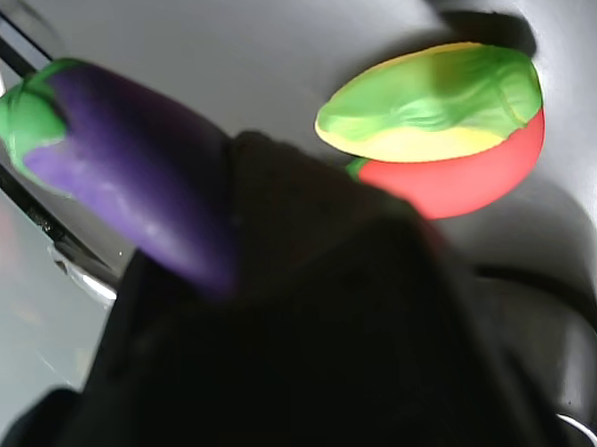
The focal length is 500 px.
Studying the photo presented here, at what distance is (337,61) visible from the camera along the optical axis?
252mm

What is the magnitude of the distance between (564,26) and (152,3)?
9.20 inches

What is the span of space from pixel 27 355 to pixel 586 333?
541mm

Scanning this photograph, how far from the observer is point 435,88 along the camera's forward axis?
19.2 cm

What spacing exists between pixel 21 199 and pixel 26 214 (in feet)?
0.07

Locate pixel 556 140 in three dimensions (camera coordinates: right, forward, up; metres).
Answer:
(0.137, 0.227, 0.044)

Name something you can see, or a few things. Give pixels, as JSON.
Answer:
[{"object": "brinjal", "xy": [119, 164]}]

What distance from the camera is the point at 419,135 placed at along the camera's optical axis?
0.679ft

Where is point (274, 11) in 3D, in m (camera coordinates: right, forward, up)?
(-0.012, 0.244, 0.114)

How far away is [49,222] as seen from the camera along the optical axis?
0.51 m

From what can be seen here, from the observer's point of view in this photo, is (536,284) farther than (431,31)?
Yes

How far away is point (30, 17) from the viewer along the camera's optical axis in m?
0.30

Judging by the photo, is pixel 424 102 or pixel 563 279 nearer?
pixel 424 102

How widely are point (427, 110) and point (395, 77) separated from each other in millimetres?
22

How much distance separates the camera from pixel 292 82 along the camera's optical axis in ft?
0.89

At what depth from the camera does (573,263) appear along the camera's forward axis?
0.27 meters

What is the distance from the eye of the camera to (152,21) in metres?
0.28
